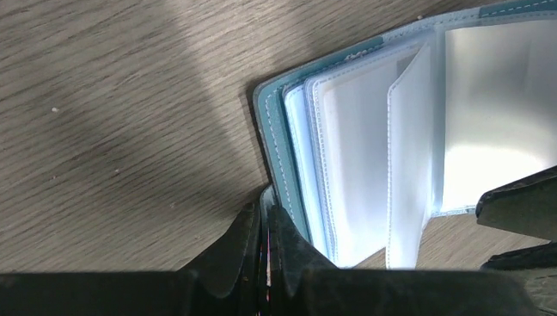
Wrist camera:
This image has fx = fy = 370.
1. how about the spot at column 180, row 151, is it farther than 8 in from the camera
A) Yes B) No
B
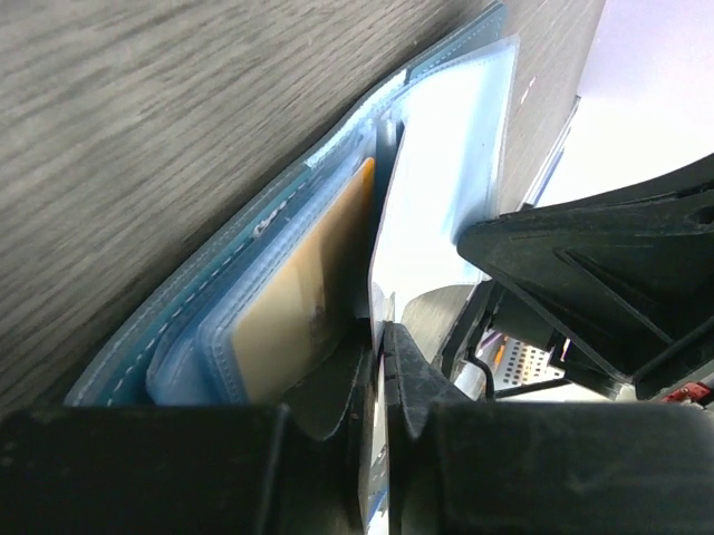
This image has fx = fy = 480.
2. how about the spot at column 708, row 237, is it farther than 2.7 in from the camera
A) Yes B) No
A
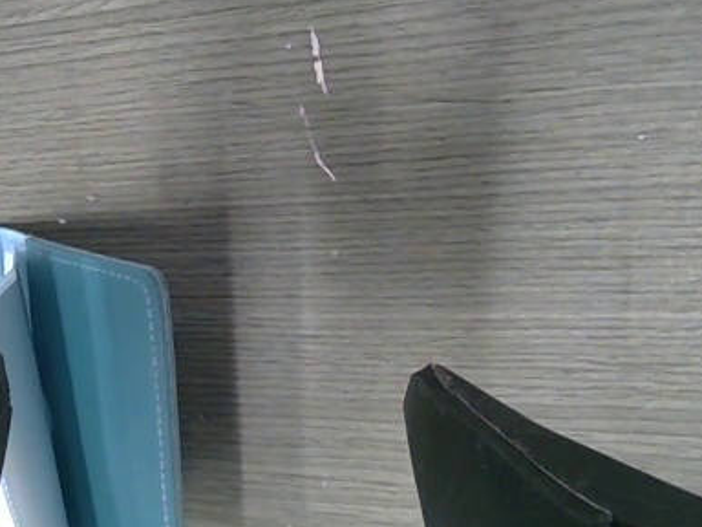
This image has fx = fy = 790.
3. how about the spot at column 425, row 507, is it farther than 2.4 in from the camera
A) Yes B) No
A
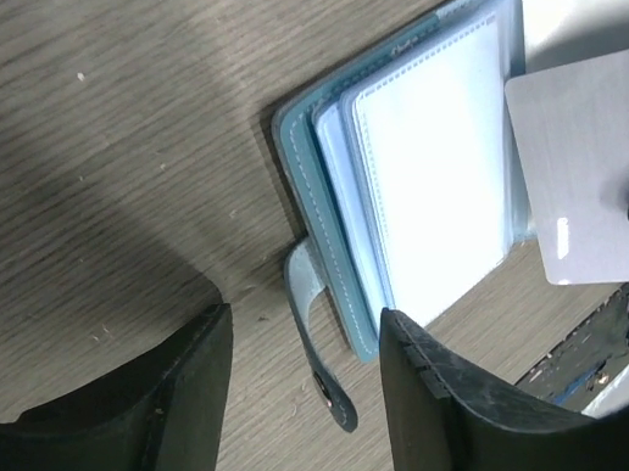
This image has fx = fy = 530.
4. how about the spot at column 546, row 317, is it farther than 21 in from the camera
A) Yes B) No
B
